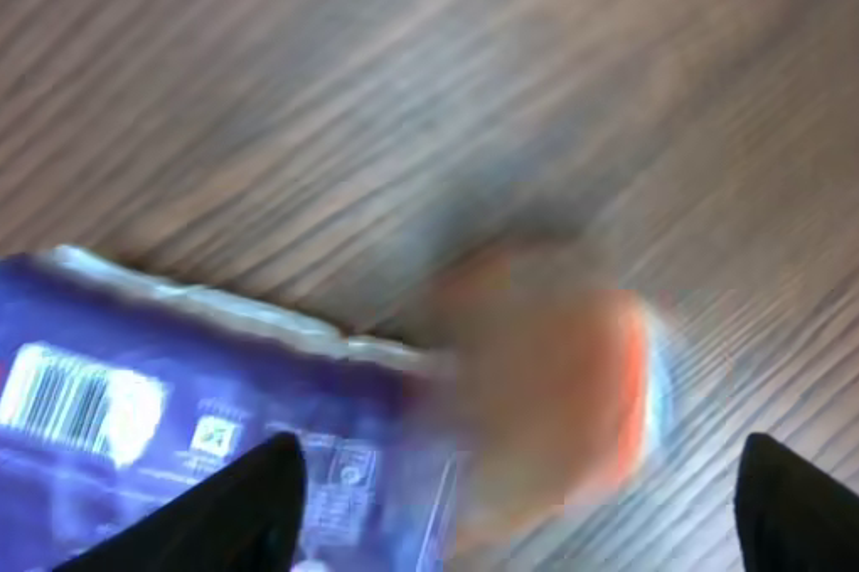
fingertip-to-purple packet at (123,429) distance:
9.3 centimetres
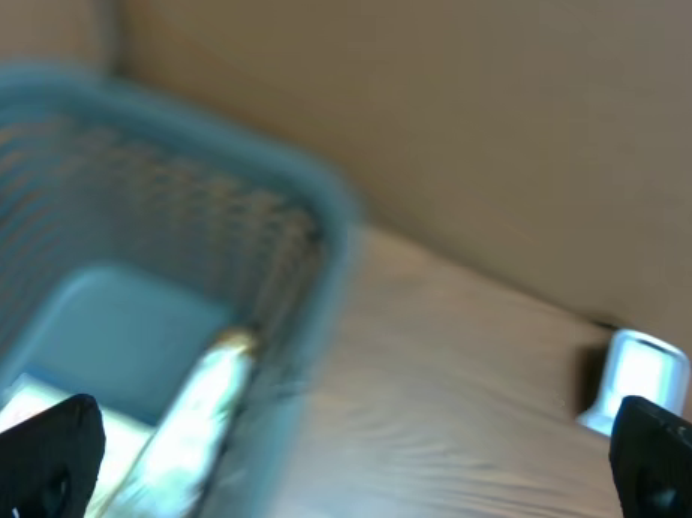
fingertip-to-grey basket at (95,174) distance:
40.7 centimetres
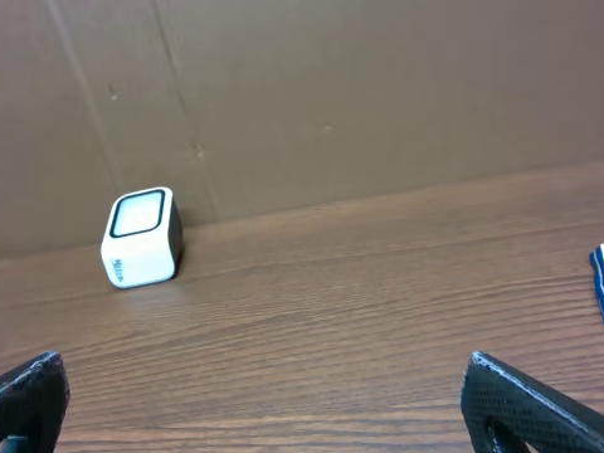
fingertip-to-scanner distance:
44.9 centimetres
